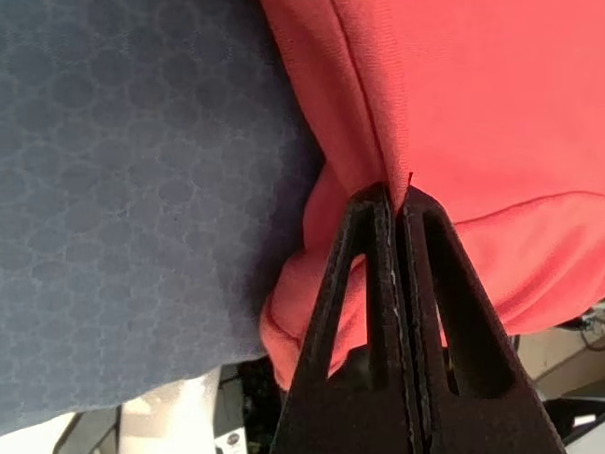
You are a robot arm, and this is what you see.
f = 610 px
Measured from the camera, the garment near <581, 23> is 0.164 meters away.
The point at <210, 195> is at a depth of 0.135 meters.
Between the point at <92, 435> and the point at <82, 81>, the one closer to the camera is the point at <82, 81>.
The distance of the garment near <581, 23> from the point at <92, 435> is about 0.522 meters.
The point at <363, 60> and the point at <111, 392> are 0.113 meters apart.
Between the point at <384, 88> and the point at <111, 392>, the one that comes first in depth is the point at <384, 88>.
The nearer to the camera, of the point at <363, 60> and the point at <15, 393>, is the point at <363, 60>.
